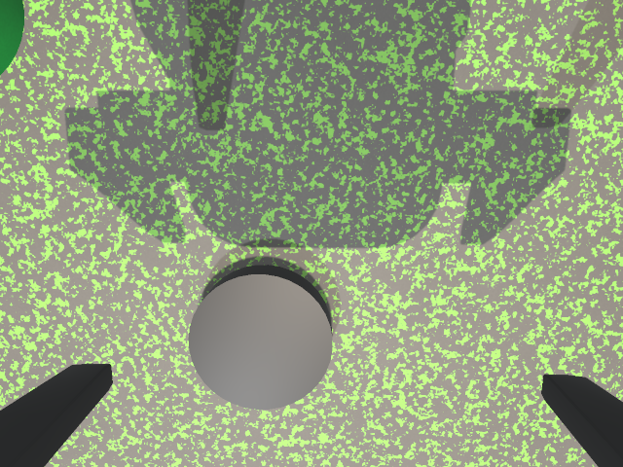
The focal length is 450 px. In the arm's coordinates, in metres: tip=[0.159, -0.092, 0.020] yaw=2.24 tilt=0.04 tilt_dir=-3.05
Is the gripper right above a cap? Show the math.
Cap: at (262, 338)
Spot straight below the gripper: (321, 282)
Error right in the picture ≈ -0.019 m
Error up in the picture ≈ -0.014 m
Picture right, in the arm's axes = (cos(yaw), sin(yaw)) = (cos(2.24), sin(2.24)) = (-0.620, 0.784)
Picture up, in the arm's axes = (-sin(yaw), cos(yaw)) = (-0.784, -0.620)
Move = error right × picture right + error up × picture up = -0.019 × (-0.620, 0.784) + (-0.014) × (-0.784, -0.620) = (0.023, -0.006) m
New position = tip + move = (0.159, -0.092) + (0.023, -0.006) = (0.182, -0.098) m
Length of the move = √(0.023² + (-0.006)²) = 0.024 m
Lined up (within 0.02 m)? 0.024 ≥ 0.02, so no
